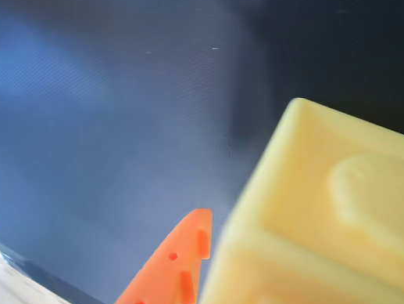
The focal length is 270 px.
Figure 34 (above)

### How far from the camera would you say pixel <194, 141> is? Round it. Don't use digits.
twenty centimetres

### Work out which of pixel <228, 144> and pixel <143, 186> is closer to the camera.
pixel <228, 144>

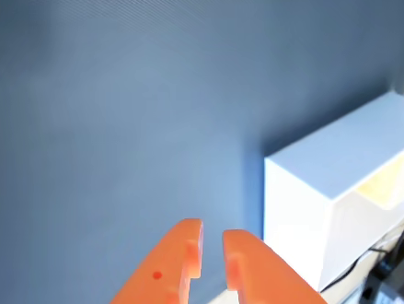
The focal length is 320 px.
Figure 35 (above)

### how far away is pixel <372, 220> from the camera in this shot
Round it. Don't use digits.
thirty-eight centimetres

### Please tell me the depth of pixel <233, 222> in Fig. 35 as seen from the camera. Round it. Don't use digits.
twenty-nine centimetres

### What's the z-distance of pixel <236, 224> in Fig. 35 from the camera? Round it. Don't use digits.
twenty-nine centimetres

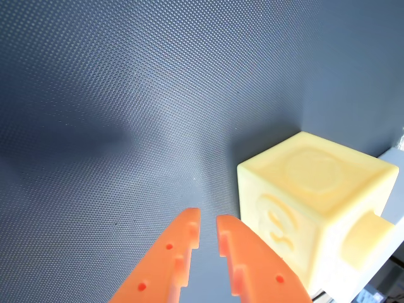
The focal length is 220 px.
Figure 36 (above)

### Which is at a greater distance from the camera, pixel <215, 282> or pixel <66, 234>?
pixel <215, 282>

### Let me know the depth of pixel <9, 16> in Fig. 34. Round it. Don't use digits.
nineteen centimetres

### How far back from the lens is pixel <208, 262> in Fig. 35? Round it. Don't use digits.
twenty-nine centimetres

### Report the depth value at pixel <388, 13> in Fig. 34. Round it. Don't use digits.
thirteen centimetres

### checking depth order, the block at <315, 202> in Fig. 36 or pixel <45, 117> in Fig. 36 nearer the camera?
pixel <45, 117> in Fig. 36

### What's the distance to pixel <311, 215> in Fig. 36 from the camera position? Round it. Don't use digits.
sixteen centimetres

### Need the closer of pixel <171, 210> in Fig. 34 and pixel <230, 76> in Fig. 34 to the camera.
pixel <230, 76> in Fig. 34

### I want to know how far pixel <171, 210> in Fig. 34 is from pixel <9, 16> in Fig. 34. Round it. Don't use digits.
nineteen centimetres

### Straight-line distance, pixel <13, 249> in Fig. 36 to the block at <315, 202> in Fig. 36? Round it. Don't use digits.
twenty-two centimetres

